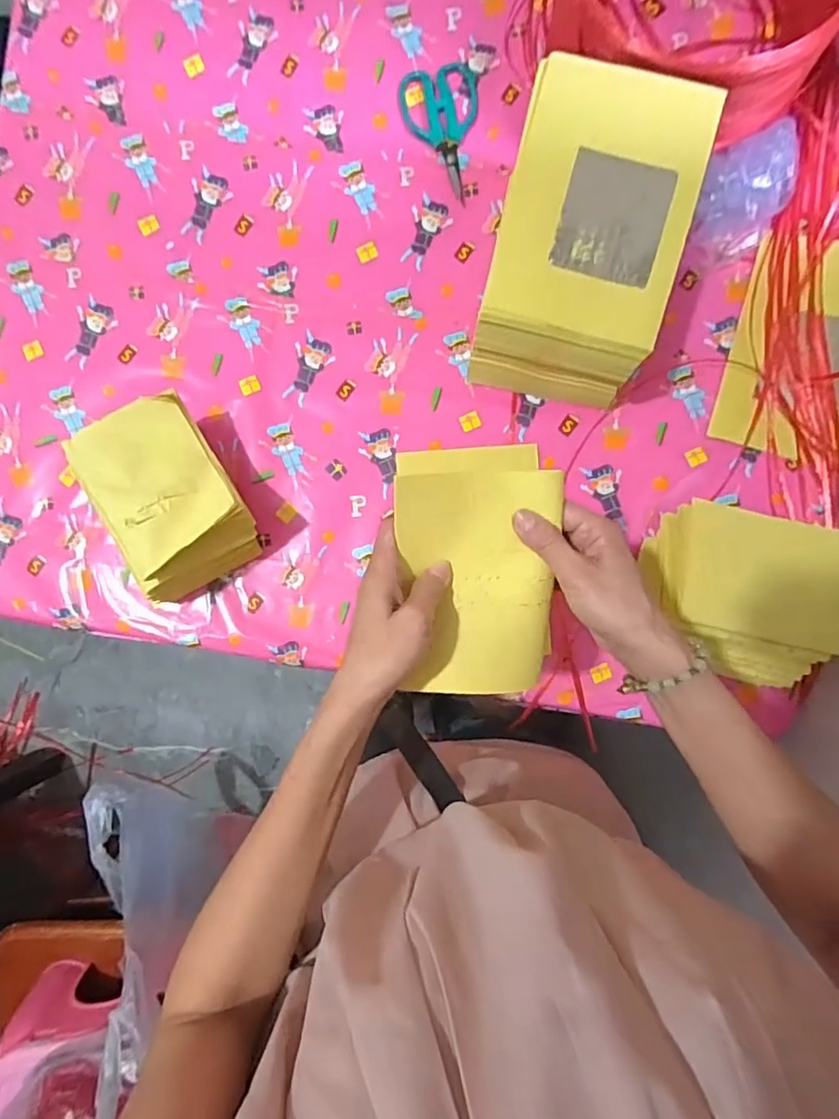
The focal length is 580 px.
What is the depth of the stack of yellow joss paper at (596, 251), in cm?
57.0
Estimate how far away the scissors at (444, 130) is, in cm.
64.3
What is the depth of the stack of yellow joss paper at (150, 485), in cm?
59.2
